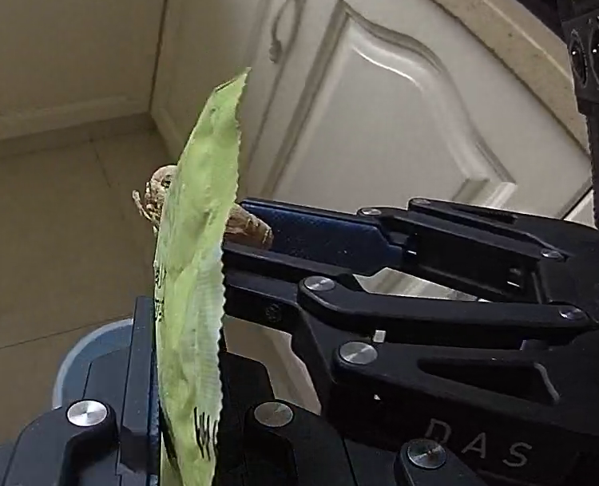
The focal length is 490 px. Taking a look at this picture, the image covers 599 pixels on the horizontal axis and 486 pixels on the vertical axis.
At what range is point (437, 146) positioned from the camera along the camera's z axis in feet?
1.631

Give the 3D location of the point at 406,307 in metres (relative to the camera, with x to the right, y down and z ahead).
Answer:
(0.025, 0.015, 0.112)

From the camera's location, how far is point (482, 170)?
45.8 cm

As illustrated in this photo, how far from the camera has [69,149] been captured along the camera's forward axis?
1.085m

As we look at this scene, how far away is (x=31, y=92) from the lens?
0.880 meters

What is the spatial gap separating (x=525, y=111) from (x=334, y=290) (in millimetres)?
359

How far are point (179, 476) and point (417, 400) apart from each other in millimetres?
42

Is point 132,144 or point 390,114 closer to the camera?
point 390,114

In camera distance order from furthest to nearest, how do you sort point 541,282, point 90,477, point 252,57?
point 252,57, point 541,282, point 90,477

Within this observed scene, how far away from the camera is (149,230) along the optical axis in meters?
1.041

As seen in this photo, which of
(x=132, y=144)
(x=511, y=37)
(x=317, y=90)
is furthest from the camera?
(x=132, y=144)

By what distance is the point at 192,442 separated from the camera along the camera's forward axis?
0.070 meters

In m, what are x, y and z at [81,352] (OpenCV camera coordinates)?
(-0.287, 0.154, 0.625)

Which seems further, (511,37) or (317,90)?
(317,90)

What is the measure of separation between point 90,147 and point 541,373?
3.884 ft

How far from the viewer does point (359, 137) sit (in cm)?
59.0

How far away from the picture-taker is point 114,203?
3.443 ft

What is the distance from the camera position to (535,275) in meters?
0.139

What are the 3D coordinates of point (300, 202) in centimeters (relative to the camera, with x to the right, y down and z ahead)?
(0.2, -5.8, 73.4)

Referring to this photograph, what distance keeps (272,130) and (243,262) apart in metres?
0.635

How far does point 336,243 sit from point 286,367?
0.808 m

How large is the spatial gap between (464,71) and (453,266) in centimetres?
33.7

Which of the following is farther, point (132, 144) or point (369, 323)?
point (132, 144)
